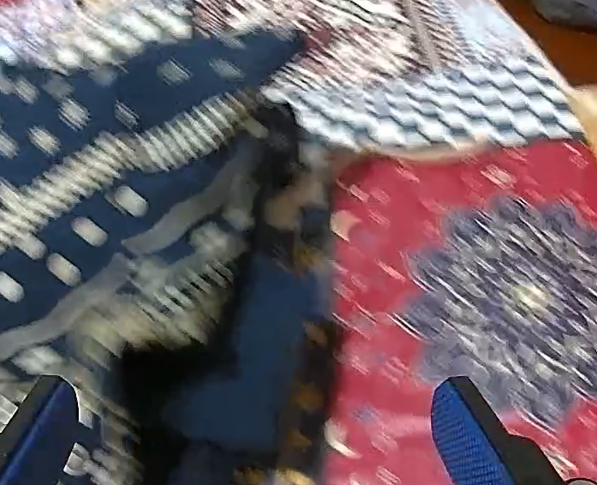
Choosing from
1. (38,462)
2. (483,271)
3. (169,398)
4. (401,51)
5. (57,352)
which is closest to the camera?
(38,462)

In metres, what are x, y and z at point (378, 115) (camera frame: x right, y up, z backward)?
(0.051, 0.080, -0.327)

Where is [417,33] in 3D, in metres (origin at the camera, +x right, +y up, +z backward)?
(0.102, 0.174, -0.412)

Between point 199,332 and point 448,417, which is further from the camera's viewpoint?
point 199,332

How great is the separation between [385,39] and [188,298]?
312 mm

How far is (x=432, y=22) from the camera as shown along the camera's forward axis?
1.357ft

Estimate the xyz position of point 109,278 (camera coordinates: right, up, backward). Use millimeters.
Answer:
(-72, -14, -193)

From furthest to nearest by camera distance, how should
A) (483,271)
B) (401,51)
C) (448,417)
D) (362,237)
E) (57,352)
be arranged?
(401,51), (362,237), (483,271), (57,352), (448,417)

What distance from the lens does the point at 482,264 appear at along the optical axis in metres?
0.234

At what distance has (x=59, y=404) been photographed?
9.4cm

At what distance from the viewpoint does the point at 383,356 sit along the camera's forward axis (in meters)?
0.217

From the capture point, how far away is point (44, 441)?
0.277ft

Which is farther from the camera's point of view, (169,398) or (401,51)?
(401,51)

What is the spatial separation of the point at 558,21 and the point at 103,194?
4.334ft

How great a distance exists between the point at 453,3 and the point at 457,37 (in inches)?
2.38

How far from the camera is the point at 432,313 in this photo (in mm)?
224

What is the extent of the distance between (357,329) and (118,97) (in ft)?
0.479

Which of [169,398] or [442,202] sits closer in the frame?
[169,398]

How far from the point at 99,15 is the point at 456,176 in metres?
0.386

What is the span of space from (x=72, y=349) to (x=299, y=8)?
1.272 feet

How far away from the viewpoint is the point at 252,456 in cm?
20.3

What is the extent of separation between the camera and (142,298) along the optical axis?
7.74 inches

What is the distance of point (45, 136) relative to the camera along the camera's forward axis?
0.207 metres
